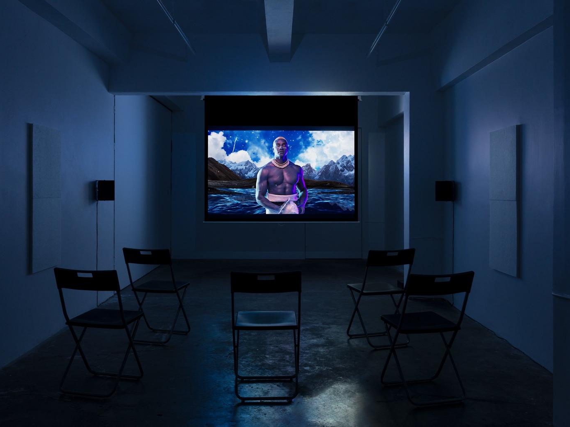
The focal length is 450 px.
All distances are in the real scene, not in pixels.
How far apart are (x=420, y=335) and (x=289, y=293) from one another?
6.82 ft

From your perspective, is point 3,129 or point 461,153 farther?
point 461,153

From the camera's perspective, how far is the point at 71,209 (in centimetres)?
459

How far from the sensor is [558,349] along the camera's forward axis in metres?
2.36

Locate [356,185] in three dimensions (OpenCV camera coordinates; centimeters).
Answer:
(132, -52, 839)

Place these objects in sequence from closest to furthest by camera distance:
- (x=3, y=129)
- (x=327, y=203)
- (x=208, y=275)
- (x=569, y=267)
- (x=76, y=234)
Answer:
(x=569, y=267) < (x=3, y=129) < (x=76, y=234) < (x=208, y=275) < (x=327, y=203)

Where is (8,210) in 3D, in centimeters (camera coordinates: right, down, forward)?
(-214, -2, 348)

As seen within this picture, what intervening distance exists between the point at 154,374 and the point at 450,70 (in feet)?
14.1

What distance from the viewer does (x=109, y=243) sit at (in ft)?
18.4

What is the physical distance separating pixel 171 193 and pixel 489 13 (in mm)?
6376

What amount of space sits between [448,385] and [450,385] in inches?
0.6

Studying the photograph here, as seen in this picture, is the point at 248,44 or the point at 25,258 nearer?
the point at 25,258

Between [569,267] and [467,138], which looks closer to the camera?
[569,267]

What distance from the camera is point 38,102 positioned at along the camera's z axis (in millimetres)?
3929

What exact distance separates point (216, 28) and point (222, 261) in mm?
4531

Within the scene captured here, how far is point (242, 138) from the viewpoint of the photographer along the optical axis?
8166 mm

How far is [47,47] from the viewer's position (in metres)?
4.07

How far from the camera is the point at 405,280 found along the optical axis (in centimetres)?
560

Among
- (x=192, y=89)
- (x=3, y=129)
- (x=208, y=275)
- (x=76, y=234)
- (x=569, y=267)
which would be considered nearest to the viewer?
(x=569, y=267)

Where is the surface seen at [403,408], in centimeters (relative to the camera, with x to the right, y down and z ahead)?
(69, 114, 266)

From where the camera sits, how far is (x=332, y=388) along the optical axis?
2.94 metres

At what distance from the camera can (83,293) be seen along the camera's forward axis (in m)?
4.78

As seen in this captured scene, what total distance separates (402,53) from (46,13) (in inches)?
155
